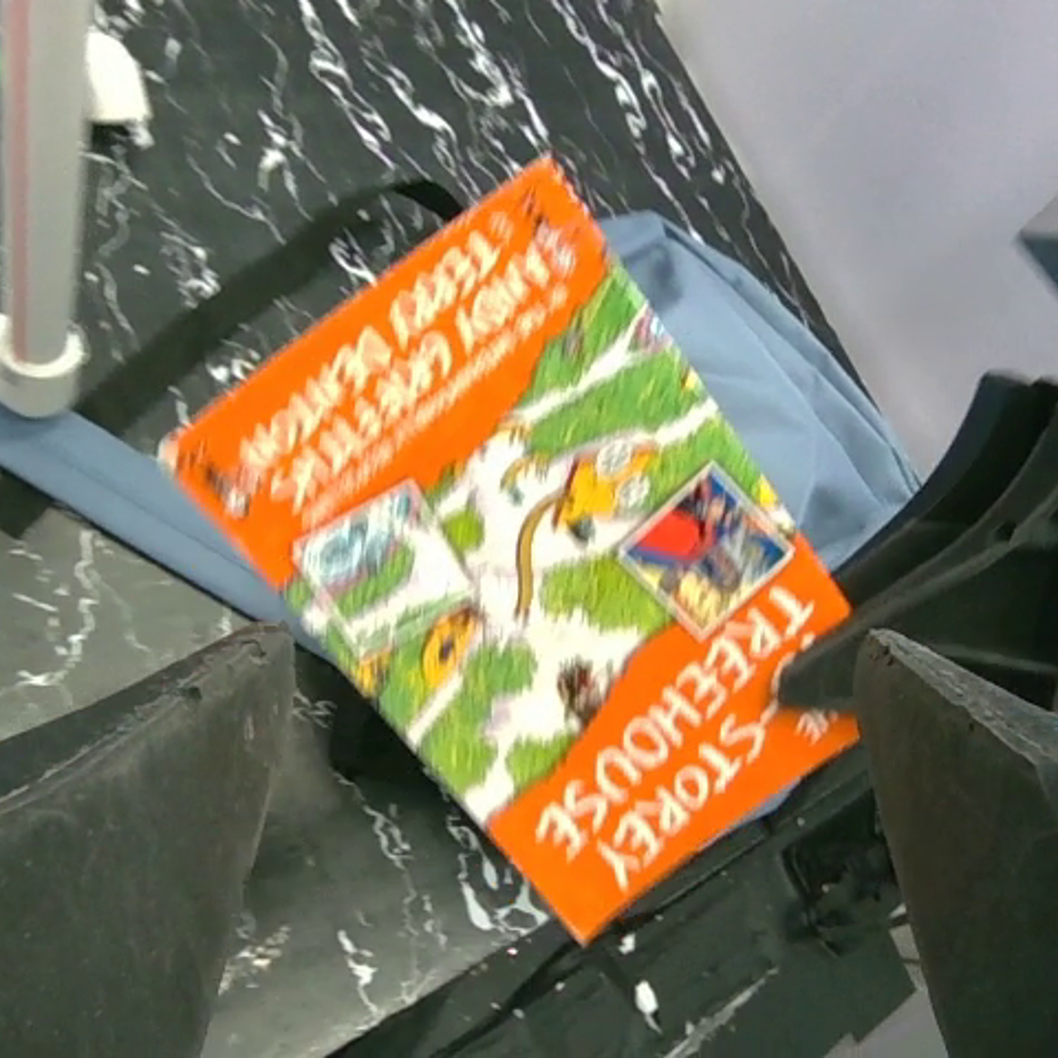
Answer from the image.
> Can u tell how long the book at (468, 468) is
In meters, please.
0.193 meters
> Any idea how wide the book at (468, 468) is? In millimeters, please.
131 millimeters
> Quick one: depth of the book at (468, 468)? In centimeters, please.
26.8 centimeters
